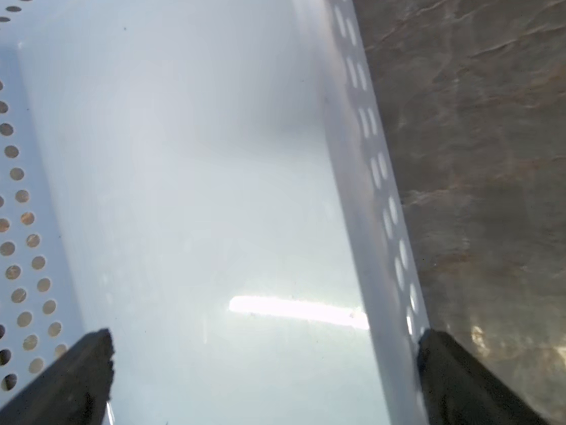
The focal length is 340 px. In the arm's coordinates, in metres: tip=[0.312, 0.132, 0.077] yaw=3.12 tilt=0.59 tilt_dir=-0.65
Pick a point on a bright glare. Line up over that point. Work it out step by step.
Bright glare: pixel (261, 305)
Where the gripper would land: (330, 270)
Offset right in the image ≈ -0.034 m
Offset up in the image ≈ -0.024 m
Image right, in the arm's axes = (cos(yaw), sin(yaw)) = (cos(3.12), sin(3.12)) = (-1.000, 0.022)
Image up, in the arm's axes = (-sin(yaw), cos(yaw)) = (-0.022, -1.000)
Move = offset right × image right + offset up × image up = -0.034 × (-1.000, 0.022) + (-0.024) × (-0.022, -1.000) = (0.035, 0.023) m
Goal = tip + move = (0.312, 0.132) + (0.035, 0.023) = (0.347, 0.155) m
Length of the move = √(0.035² + 0.023²) = 0.042 m
Lined up already (within 0.02 m)? 0.042 ≥ 0.02, so no
